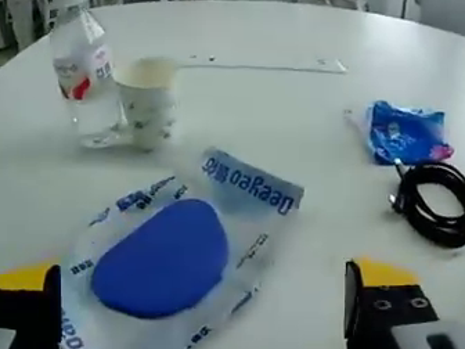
What depth would a depth sensor at the camera report for the paper cup? (in centimetres) Leave out the unit.
Answer: 26.8
Exceeds 10 centimetres in width: the paper cup? True or false?
Answer: false
how big is the paper cup lengthwise
(in centimetres) Leave out the unit.
Answer: 9.5
